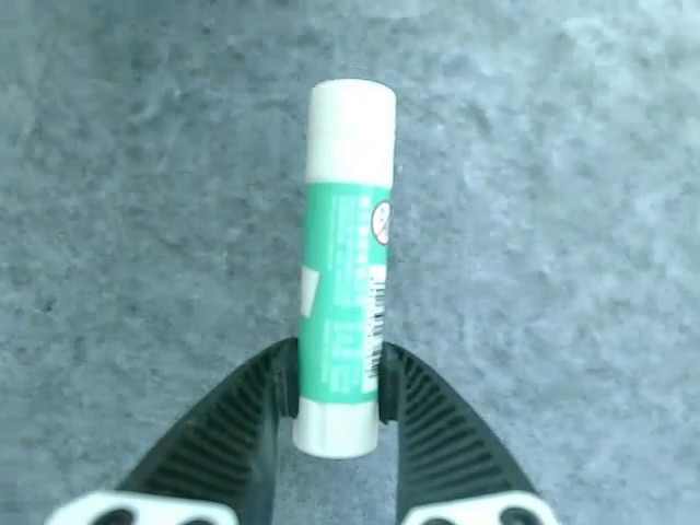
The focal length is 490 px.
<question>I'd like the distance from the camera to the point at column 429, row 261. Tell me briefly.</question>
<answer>Around 0.161m.</answer>
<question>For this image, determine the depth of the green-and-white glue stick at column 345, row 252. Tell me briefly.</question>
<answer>Roughly 0.115m.</answer>
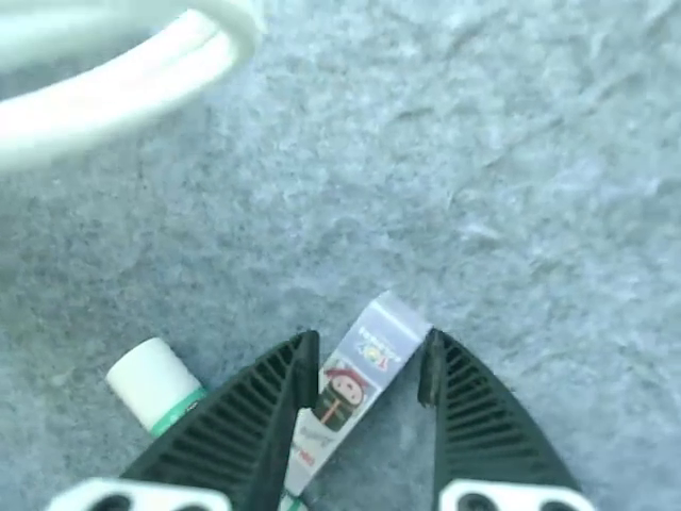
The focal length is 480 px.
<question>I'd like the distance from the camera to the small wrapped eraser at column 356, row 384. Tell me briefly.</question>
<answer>Around 0.119m.</answer>
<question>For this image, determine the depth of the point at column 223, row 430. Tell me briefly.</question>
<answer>Roughly 0.090m.</answer>
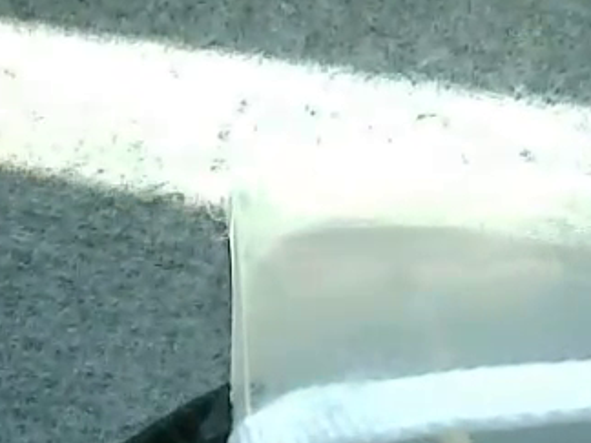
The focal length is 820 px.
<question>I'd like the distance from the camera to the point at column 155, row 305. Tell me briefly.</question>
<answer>Around 0.290m.</answer>
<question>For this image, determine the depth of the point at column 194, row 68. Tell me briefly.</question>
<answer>Roughly 0.310m.</answer>
